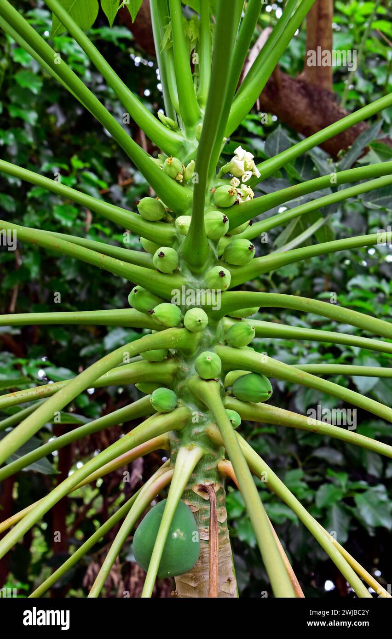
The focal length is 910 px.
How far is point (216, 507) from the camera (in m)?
1.662
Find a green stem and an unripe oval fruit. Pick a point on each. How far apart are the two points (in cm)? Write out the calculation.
Green stem: at (245, 488), depth ~ 138.9 cm
Unripe oval fruit: at (174, 544), depth ~ 154.6 cm
Gap across the image ~ 16.7 cm
Depth gap = 154.6 - 138.9 = 15.7 cm
Total distance = sqrt(gap across the image**2 + depth gap**2) = sqrt(16.7**2 + 15.7**2) = 22.9 cm
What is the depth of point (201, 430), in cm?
168.8
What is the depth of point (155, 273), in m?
1.711
